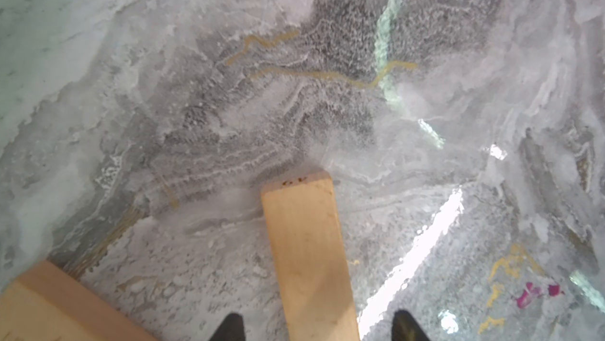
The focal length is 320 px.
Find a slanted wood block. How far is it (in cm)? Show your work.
Location: (298, 203)
Edge pixels: (281, 297), (350, 283)
Apparent span = √((350 - 281)² + (297 - 283)²) = 70 px
Actual span ≈ 2.4 cm
Distance from the camera = focal length × actual span / apparent span = 320 × 2.4 / 70 = 11.0 cm
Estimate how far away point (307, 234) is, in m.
0.109
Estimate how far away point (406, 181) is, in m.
0.126
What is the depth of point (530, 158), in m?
0.131
